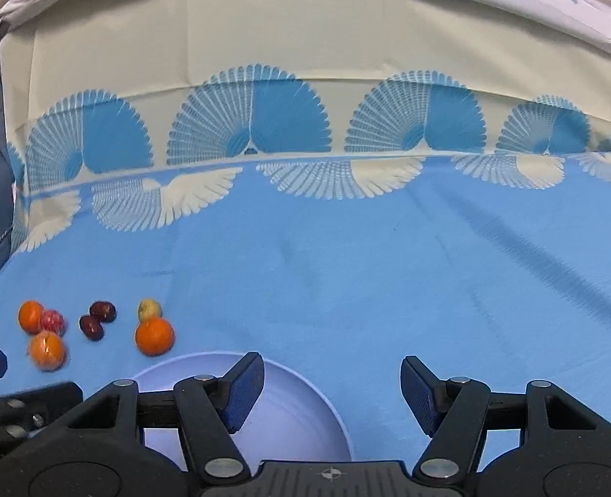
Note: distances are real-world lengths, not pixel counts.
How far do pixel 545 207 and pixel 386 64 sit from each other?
0.34 m

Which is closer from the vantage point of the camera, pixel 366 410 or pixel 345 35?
pixel 366 410

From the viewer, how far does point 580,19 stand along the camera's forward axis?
49.3cm

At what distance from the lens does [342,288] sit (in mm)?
357

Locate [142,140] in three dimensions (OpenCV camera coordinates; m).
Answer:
(-0.275, -0.185, 0.558)

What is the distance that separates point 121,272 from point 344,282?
0.27 m

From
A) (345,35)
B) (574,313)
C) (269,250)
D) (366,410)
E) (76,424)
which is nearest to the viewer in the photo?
(76,424)

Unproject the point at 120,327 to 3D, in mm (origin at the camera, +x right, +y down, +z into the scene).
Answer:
(-193, 78, 340)

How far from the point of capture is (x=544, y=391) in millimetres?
75

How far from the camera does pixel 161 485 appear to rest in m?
0.05

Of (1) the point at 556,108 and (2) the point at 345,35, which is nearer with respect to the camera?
(2) the point at 345,35

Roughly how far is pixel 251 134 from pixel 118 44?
0.962 ft

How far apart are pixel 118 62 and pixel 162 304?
0.43 meters

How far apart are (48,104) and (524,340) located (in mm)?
765

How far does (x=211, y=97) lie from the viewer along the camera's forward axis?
1.792ft

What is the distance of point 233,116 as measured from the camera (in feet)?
1.85

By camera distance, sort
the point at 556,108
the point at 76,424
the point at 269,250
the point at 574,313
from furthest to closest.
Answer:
the point at 556,108
the point at 269,250
the point at 574,313
the point at 76,424

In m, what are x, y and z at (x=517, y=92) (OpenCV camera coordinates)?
(0.399, -0.310, 0.574)

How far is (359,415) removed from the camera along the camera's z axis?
0.24m

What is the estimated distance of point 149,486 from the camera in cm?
4.8

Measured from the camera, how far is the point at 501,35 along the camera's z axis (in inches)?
20.89

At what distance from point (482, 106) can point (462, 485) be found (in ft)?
2.25

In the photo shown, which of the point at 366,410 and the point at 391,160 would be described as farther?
the point at 391,160
